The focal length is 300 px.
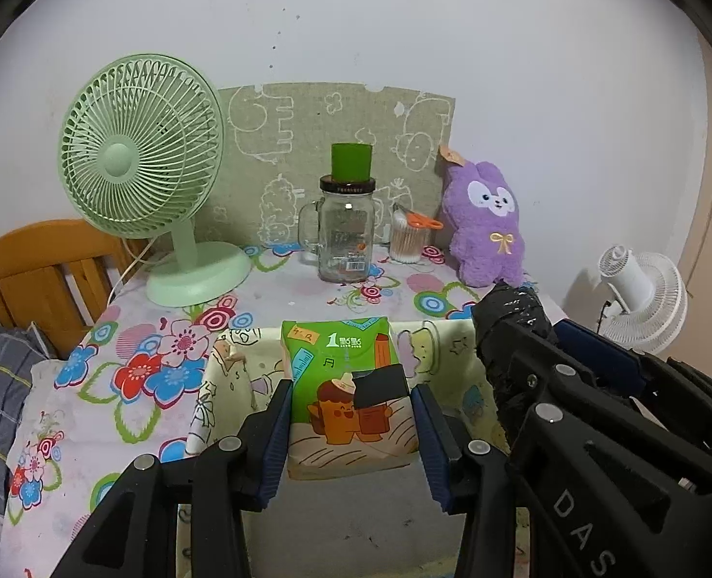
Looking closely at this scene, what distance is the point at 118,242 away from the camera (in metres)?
0.416

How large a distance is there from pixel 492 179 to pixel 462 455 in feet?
1.592

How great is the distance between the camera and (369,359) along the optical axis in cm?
12.7

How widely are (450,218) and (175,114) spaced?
40.2 cm

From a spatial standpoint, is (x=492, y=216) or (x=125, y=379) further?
(x=492, y=216)

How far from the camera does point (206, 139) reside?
241mm

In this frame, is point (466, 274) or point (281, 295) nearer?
point (281, 295)

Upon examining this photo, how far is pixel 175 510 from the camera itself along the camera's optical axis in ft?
0.181

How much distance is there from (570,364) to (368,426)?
7.5cm

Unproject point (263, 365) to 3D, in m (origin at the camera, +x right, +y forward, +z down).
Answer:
(-0.060, 0.181, 0.049)

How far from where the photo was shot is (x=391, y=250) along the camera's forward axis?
485 millimetres

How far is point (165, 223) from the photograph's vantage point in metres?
0.283

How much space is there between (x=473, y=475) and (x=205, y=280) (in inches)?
15.41

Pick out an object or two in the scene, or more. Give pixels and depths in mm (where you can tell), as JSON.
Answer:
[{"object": "green desk fan", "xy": [145, 167], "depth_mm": 219}, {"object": "cotton-swab tub", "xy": [408, 239], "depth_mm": 455}, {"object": "green tissue pack", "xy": [349, 390], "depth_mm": 113}, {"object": "glass jar mug", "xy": [344, 234]}, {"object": "wooden headboard", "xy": [48, 264]}, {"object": "cream cartoon-print fabric bin", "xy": [237, 361], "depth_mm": 171}]

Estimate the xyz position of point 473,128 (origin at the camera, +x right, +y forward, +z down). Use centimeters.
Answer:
(20.5, 44.1, -28.6)

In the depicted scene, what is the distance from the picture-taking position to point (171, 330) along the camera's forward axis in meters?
0.306

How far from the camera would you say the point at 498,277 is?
42.8 cm

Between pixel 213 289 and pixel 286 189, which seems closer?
pixel 213 289
